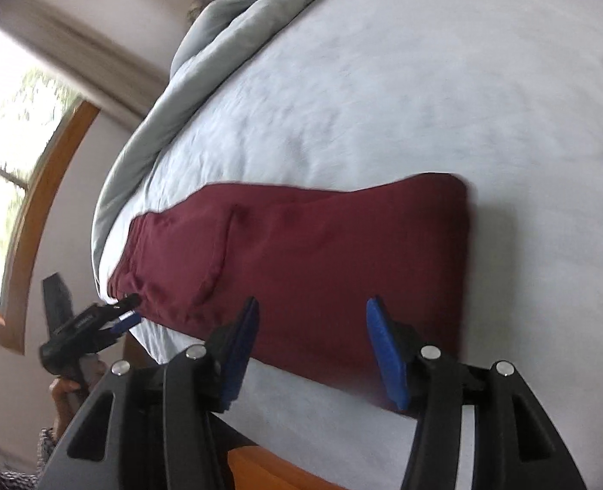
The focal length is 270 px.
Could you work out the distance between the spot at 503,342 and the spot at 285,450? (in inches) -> ~8.4 inches
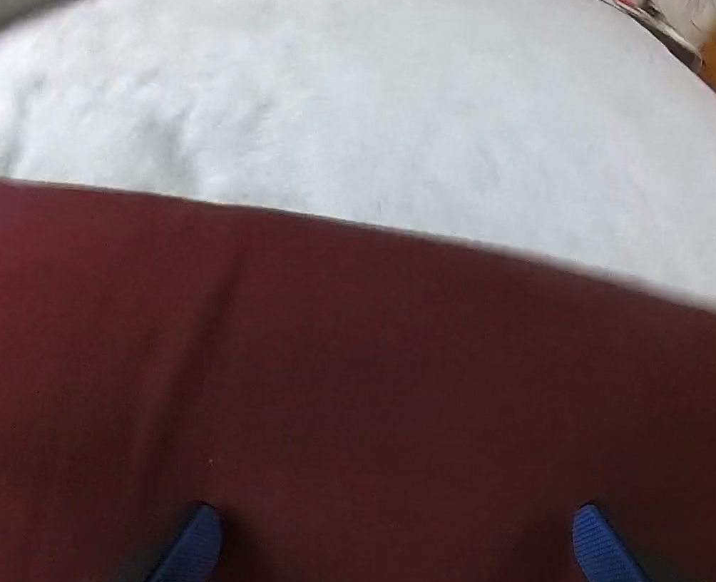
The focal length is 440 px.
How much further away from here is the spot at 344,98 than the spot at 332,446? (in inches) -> That's about 5.3 inches.
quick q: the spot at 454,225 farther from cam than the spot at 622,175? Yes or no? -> No.
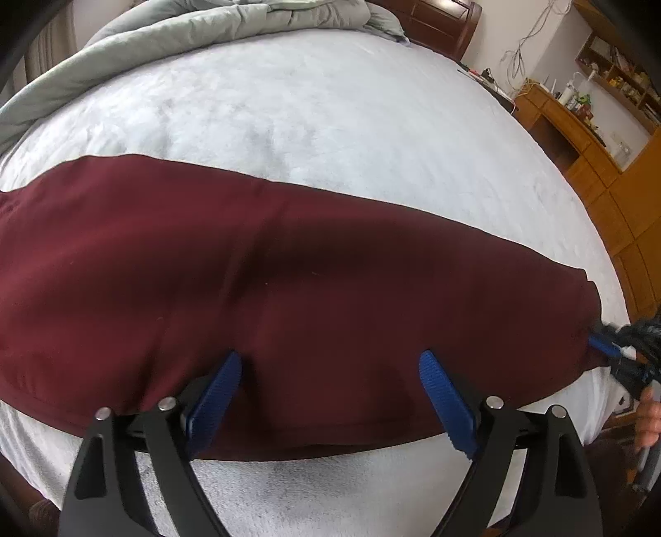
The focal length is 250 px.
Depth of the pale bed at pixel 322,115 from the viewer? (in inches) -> About 10.9 inches.
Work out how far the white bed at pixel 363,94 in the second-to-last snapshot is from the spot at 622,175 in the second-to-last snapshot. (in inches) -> My estimate is 7.5 inches.
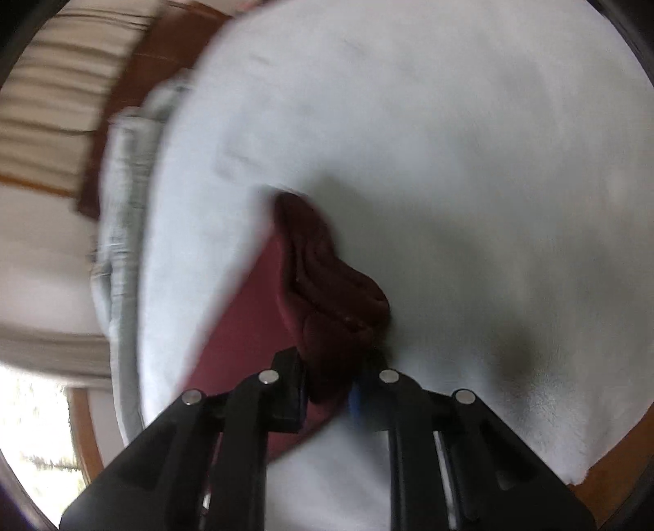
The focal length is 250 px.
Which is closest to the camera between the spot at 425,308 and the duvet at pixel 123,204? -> the spot at 425,308
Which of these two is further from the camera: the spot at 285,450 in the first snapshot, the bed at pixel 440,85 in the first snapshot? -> I'd go with the bed at pixel 440,85 in the first snapshot.
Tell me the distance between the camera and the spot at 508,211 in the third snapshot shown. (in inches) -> 10.4 inches from the camera.
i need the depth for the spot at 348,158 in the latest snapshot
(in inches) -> Roughly 6.5 inches from the viewpoint.
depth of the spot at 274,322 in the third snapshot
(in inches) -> About 4.7 inches.
